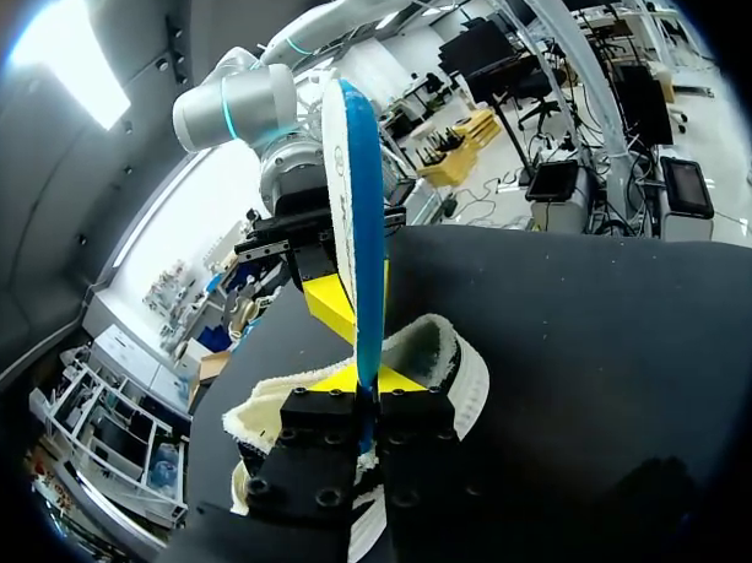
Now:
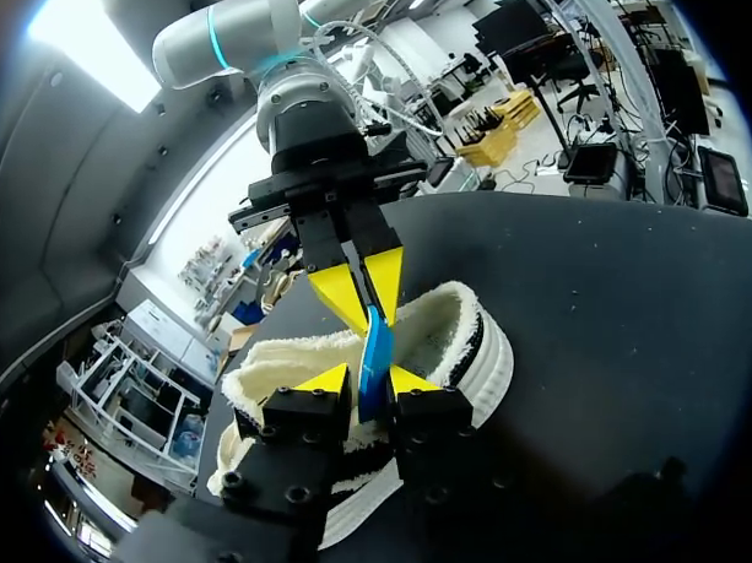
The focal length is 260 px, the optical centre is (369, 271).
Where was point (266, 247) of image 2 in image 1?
[229, 271]
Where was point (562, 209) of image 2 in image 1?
[530, 243]
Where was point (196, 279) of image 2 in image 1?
[161, 303]
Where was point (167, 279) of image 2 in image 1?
[132, 303]
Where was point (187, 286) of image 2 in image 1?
[151, 311]
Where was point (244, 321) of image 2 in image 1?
[212, 348]
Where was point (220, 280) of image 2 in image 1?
[184, 305]
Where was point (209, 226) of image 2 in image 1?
[173, 248]
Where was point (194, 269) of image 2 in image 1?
[158, 293]
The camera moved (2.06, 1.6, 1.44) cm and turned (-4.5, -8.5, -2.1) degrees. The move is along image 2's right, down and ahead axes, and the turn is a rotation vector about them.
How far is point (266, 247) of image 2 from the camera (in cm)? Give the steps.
In image 1: (229, 271)
Lens distortion: too large to triangulate
Depth ≈ 398.7 cm
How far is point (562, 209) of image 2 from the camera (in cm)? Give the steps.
In image 1: (530, 243)
Lens distortion: too large to triangulate
Depth ≈ 16.3 cm
